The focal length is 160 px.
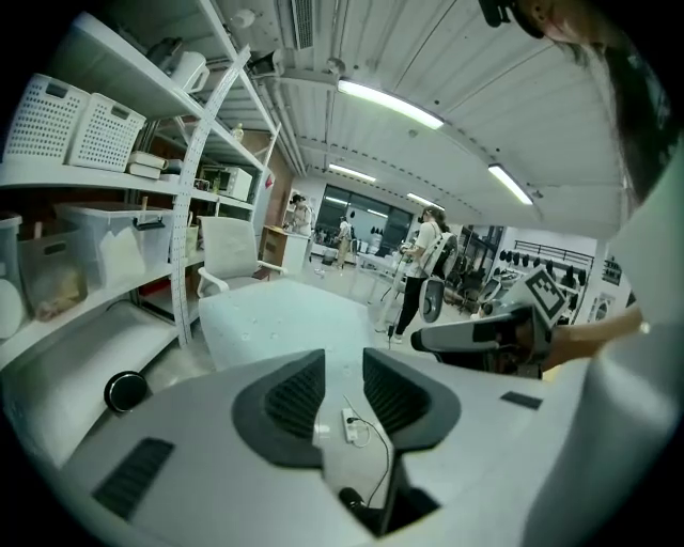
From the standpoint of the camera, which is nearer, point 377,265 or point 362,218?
point 377,265

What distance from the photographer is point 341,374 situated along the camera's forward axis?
363 mm

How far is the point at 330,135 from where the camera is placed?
103.33 inches

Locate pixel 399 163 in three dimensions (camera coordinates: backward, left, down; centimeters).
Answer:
(-311.6, -127.0, -242.4)

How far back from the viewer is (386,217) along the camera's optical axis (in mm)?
4666

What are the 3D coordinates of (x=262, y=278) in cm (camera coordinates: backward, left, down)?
(-138.5, 73.6, 6.2)

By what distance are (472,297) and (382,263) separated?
10.763 feet

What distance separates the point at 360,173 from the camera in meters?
3.541

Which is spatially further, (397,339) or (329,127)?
(329,127)

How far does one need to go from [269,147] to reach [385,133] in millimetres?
2017

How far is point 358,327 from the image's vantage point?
1.873ft

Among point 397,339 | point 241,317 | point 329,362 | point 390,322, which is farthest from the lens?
point 390,322

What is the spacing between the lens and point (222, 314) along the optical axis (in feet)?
1.315

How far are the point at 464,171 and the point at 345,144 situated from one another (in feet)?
8.119

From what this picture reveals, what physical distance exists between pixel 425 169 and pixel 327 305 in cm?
375.5

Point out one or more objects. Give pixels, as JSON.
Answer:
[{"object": "white power strip", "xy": [348, 427]}]

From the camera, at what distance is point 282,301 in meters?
0.591

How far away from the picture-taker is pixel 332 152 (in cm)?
312.3
